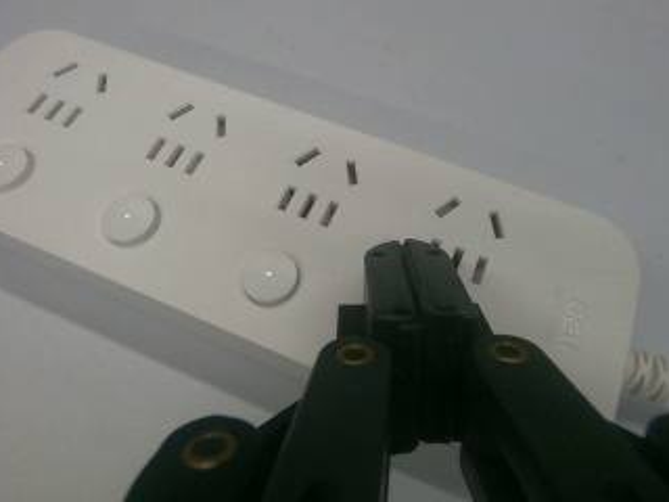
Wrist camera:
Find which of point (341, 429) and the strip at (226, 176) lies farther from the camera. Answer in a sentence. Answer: Of point (341, 429) and the strip at (226, 176), the one farther from the camera is the strip at (226, 176).
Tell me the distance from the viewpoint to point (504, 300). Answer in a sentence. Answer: The photo places point (504, 300) at a depth of 114 mm.
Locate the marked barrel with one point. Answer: I can't see the marked barrel here.
